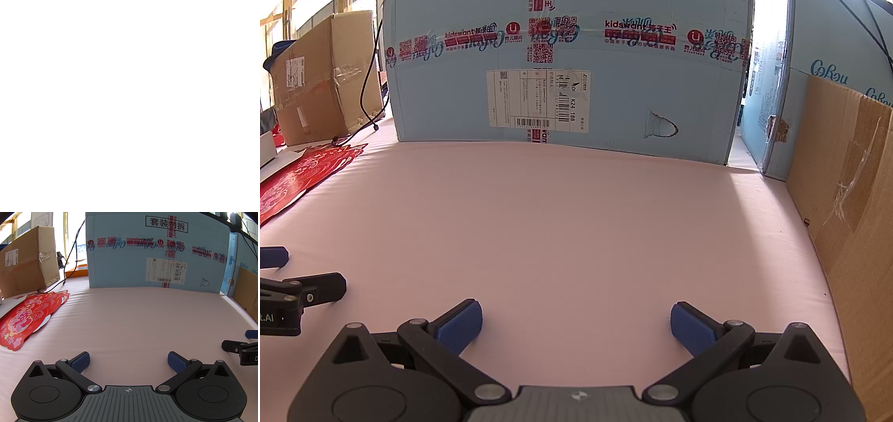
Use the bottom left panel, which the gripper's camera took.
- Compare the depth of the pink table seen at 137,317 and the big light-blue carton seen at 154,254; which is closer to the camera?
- That's the pink table.
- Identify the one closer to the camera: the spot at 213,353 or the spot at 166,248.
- Closer: the spot at 213,353
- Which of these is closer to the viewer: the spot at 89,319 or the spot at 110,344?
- The nearer one is the spot at 110,344.
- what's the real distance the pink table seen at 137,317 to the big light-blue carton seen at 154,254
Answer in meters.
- About 0.206 m.
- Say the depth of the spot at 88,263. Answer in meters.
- I'd estimate 0.308 m.
